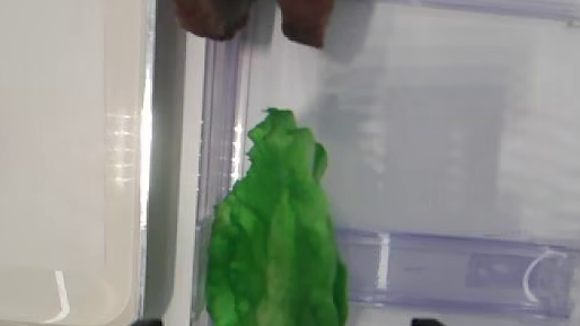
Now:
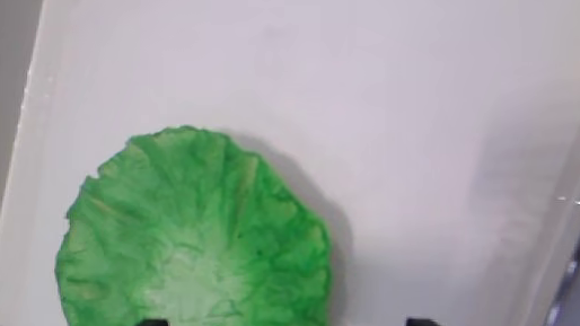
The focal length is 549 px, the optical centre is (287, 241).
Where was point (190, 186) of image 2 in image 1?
out of view
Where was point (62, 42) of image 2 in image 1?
out of view
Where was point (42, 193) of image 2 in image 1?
out of view
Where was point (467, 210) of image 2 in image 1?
out of view
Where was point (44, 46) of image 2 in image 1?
out of view
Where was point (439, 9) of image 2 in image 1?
out of view
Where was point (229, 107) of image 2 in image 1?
out of view
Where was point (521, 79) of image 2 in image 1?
out of view
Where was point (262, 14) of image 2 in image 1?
out of view
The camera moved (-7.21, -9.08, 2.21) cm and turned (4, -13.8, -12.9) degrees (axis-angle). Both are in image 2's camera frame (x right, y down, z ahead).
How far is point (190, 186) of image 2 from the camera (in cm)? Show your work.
Same point in image 1: out of view, so can't triangulate
Depth by eye ≈ 22.0 cm
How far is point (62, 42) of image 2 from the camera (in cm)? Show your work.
Same point in image 1: out of view, so can't triangulate
Depth by eye ≈ 25.2 cm
